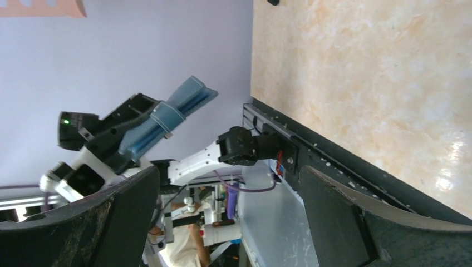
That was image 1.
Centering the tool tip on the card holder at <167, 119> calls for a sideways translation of 6.0 cm left.
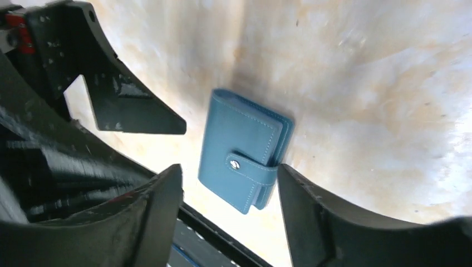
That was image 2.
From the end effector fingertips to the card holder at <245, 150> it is 6.0 cm.
